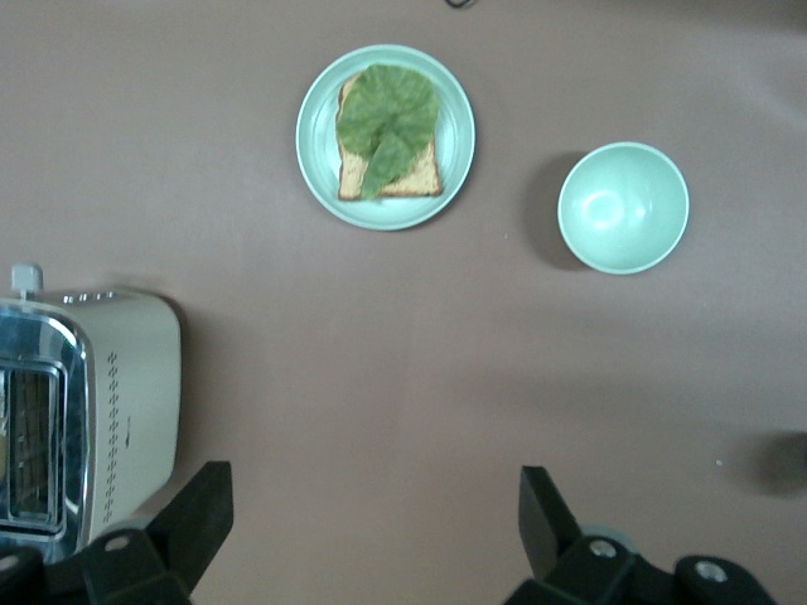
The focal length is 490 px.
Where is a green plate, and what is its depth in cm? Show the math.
Pixel: (318, 151)
Opposite edges: (385, 44), (385, 230)
Size in pixels = 230 - 44 = 186 px
Real size ≈ 20.1 cm
Distance from the camera = focal length · real size / size in pixels = 490 · 20.1 / 186 = 53.0 cm
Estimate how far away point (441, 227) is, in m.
0.57
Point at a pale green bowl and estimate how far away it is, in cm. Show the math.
Pixel: (623, 207)
Opposite edges: (623, 143), (623, 274)
Size in pixels = 274 - 143 = 131 px
Real size ≈ 13.7 cm
Distance from the camera = focal length · real size / size in pixels = 490 · 13.7 / 131 = 51.2 cm
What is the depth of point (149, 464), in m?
0.54
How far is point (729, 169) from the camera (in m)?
0.55
